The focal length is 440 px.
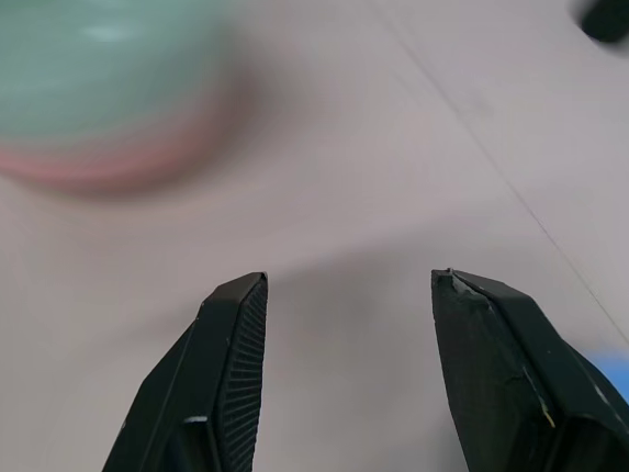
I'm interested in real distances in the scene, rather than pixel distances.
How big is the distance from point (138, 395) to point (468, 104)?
0.305 metres

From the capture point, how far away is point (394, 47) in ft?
1.041

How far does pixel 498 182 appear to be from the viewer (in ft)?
0.921

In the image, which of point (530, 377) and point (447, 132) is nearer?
point (530, 377)

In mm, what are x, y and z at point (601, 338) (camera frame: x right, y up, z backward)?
(165, -59, -248)

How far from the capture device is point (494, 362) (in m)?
0.068

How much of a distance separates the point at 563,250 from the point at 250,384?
25.8cm

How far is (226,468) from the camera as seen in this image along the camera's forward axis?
6.3 centimetres

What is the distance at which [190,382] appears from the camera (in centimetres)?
6.2

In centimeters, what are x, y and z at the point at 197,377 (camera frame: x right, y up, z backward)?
(-1.7, -2.1, -6.3)

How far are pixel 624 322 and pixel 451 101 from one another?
17.9 cm

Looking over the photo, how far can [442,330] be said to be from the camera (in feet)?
0.313

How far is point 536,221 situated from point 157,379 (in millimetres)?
270

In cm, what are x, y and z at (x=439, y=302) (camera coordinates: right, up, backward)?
(2.9, -1.5, -9.9)

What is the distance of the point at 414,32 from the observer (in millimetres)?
333

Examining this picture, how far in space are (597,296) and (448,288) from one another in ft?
0.732

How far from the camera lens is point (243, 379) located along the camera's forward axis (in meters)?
0.072

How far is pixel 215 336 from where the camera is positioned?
0.069m

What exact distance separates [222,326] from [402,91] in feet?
0.864
